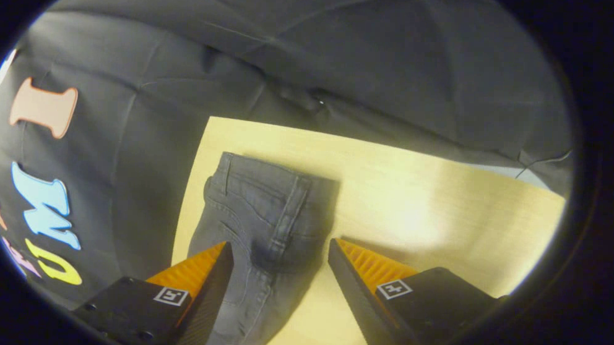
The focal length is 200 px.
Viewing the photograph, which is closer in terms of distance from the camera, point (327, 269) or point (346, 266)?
point (346, 266)

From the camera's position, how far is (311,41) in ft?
1.107

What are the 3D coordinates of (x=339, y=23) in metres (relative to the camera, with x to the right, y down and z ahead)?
(0.074, -0.301, 0.260)

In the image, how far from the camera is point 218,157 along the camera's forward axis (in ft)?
1.191

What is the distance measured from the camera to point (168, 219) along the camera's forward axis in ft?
1.759

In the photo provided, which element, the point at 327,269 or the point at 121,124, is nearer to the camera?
the point at 327,269

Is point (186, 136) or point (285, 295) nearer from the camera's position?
point (285, 295)

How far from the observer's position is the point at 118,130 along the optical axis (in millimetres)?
369

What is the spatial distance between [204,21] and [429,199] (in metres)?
0.572

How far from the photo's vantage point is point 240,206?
21.0 cm

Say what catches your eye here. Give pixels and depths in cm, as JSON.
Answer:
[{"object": "pale wooden table", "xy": [424, 211], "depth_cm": 13.2}]

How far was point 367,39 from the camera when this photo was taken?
28.1 cm

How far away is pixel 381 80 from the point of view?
15.85 inches

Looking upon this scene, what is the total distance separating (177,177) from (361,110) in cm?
63.9

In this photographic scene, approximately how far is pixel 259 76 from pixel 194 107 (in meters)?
0.269

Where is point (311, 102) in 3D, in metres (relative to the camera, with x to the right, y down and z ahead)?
(0.022, -0.304, 0.725)

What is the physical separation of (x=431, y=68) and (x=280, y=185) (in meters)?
0.390

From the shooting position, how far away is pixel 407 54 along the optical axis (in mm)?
282
